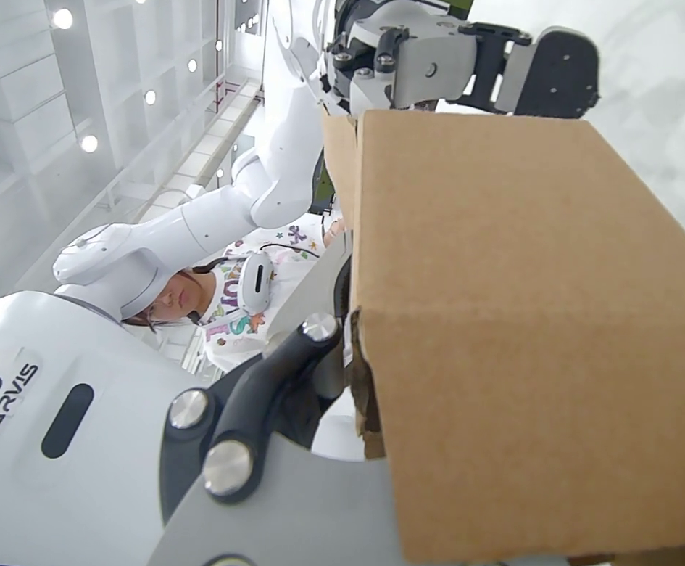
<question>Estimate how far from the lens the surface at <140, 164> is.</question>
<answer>Roughly 5.48 metres.</answer>
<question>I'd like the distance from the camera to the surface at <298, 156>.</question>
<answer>The camera is 0.46 metres from the surface at <298, 156>.</answer>
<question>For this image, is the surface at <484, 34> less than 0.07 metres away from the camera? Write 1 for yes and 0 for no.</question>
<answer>0</answer>
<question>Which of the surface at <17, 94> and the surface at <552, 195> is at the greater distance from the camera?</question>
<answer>I'd go with the surface at <17, 94>.</answer>
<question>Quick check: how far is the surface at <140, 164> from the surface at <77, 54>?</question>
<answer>My estimate is 1.76 metres.</answer>
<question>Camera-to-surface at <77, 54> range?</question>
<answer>Depth: 3.98 metres.</answer>
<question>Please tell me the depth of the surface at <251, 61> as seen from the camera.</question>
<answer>6.06 metres or so.</answer>
